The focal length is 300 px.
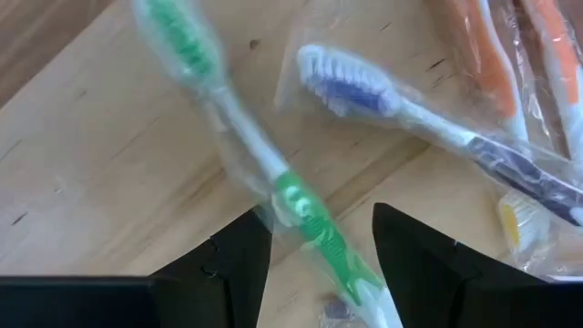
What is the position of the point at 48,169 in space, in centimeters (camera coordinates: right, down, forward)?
(-8.0, 0.1, 9.5)

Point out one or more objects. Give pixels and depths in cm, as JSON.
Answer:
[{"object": "blue-bristled toothbrush", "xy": [411, 115], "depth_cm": 10.5}, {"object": "green-and-white toothbrush", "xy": [291, 197], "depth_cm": 10.6}]

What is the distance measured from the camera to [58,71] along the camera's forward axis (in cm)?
8.4

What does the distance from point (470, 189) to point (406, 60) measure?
0.07m

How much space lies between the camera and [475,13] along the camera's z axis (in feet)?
0.30

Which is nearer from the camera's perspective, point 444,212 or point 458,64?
point 458,64

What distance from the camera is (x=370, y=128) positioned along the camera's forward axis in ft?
0.35

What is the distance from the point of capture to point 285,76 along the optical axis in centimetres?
9.5

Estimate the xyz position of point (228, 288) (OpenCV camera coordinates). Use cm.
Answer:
(-1.3, 2.4, 5.9)

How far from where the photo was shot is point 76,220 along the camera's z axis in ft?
0.34

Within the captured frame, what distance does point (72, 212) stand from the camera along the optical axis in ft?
0.34

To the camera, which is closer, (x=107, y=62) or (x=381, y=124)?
(x=107, y=62)

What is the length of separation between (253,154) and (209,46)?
0.04 m

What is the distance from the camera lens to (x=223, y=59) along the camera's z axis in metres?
0.09

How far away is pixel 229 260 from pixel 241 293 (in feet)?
0.04

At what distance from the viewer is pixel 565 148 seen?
0.12 m

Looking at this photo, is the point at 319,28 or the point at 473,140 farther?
the point at 473,140

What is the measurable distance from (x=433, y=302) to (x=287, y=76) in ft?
0.24
